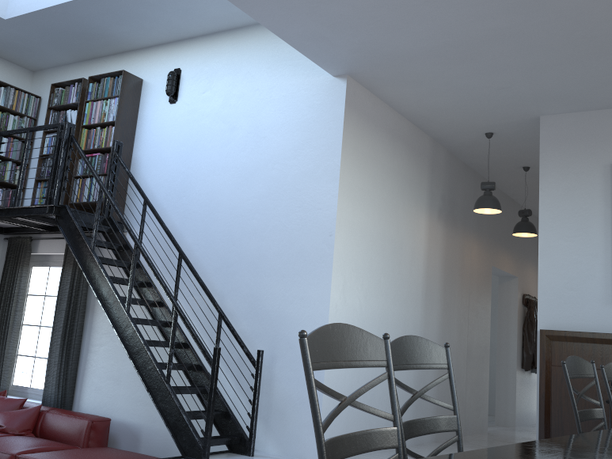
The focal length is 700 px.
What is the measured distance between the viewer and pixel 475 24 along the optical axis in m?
5.10

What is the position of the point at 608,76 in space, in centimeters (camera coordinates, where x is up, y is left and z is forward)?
(129, -254, 581)

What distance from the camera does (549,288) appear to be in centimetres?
656

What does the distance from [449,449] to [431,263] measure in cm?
194

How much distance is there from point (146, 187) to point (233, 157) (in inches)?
45.3

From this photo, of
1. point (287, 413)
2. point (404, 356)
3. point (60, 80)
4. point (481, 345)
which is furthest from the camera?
point (481, 345)

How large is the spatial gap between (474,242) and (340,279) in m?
3.49

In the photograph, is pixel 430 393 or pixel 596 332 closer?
pixel 596 332

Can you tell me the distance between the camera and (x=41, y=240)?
8.10 meters

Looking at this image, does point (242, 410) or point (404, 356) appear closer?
point (404, 356)

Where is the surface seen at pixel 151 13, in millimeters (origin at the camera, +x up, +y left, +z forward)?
(2157, 1538, 6900)

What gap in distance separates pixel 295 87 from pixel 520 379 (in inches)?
249

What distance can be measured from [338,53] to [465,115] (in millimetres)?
1855

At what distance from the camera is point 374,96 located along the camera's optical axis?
264 inches

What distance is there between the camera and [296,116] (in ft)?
21.2

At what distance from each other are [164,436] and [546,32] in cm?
481

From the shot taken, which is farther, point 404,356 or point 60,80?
point 60,80

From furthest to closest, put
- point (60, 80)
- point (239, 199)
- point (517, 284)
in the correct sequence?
point (517, 284) → point (60, 80) → point (239, 199)

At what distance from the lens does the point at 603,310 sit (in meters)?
6.27

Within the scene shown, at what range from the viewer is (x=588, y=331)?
20.7 ft

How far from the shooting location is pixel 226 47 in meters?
7.11

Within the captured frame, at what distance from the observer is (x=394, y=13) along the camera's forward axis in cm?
502

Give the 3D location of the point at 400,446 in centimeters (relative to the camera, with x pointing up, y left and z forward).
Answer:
(-52, -23, 171)
